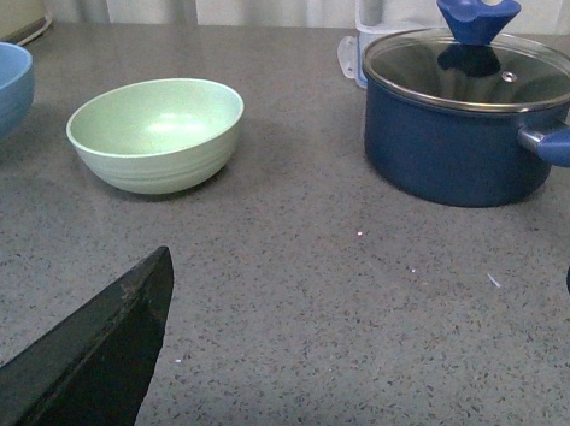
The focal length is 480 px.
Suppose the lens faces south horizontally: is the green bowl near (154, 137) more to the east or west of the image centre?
East

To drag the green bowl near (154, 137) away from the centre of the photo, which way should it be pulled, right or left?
Left

